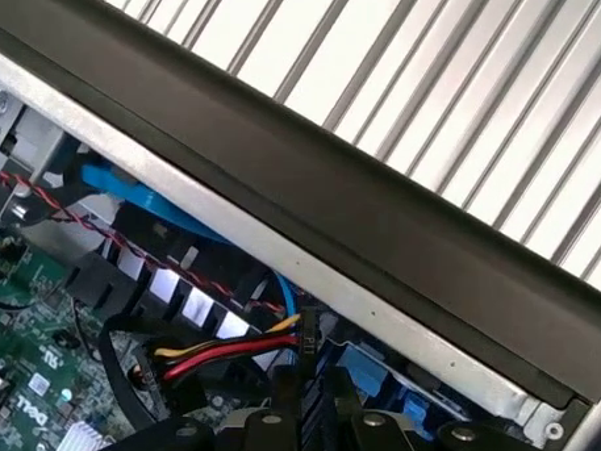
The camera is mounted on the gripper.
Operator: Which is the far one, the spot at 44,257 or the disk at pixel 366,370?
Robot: the spot at 44,257
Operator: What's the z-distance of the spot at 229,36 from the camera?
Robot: 36.4 cm
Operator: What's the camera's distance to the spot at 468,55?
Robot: 34.0 cm
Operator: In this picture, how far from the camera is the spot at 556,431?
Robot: 15.5 cm
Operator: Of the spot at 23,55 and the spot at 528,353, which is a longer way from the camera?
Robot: the spot at 23,55
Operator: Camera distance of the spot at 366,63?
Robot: 34.9 cm
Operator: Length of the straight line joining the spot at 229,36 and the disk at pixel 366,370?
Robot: 27.1 cm
